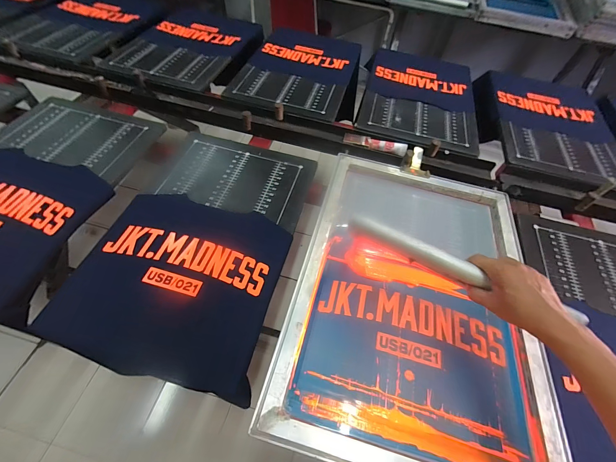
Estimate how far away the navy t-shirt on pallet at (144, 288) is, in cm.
56.7
